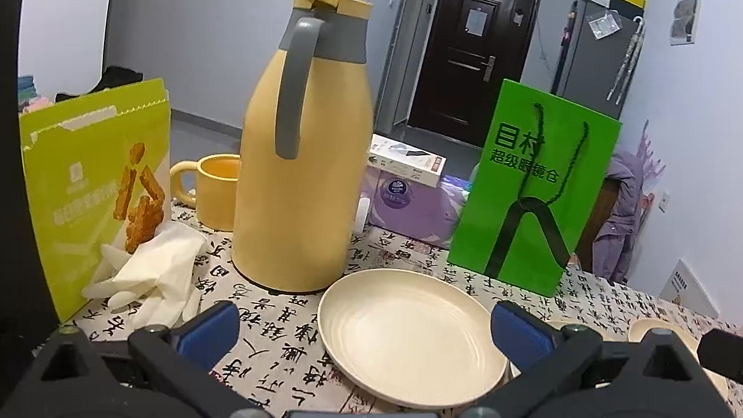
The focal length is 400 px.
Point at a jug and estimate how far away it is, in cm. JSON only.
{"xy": [308, 128], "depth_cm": 36.0}
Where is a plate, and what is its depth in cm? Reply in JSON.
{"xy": [410, 338], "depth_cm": 41.1}
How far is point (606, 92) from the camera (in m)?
2.584
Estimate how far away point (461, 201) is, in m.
0.575
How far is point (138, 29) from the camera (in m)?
3.173
